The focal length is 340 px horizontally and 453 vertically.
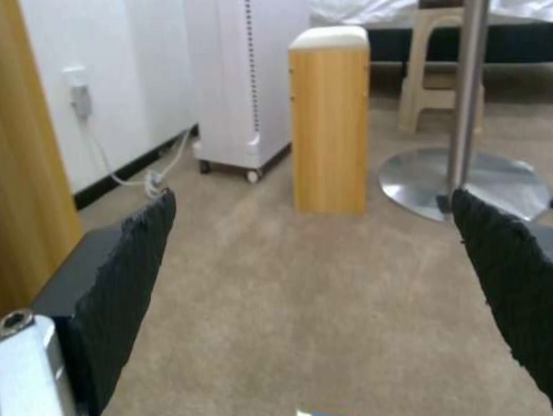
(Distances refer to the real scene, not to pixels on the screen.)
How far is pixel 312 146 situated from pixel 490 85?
1767mm

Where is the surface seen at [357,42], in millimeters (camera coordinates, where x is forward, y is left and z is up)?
(916, -224, 343)

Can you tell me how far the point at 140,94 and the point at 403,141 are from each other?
119.1cm

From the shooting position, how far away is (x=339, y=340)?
2.279 feet

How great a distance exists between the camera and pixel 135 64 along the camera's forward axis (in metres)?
1.448

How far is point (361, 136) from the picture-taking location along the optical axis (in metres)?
0.989

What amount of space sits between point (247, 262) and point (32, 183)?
51.4cm

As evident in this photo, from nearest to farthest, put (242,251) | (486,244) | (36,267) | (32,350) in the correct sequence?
(32,350) < (486,244) < (36,267) < (242,251)

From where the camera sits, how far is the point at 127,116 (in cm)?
144.0

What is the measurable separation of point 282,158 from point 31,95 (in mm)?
1076

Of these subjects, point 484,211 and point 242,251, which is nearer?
point 484,211

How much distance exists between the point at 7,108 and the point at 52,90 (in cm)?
78.4

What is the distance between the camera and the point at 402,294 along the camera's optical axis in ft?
2.552

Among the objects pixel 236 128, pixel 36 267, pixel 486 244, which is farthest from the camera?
pixel 236 128

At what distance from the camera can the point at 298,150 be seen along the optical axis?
1.061 meters

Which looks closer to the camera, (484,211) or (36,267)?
(484,211)

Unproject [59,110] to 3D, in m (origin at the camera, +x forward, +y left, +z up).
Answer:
(1.196, 0.759, 0.257)

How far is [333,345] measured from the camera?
2.253 feet

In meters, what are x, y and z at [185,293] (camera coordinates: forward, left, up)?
(0.854, 0.227, -0.160)

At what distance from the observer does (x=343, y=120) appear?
0.985m

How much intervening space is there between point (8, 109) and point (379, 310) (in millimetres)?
726

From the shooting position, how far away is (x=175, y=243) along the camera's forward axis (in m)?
1.040

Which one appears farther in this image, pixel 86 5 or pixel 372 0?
pixel 372 0
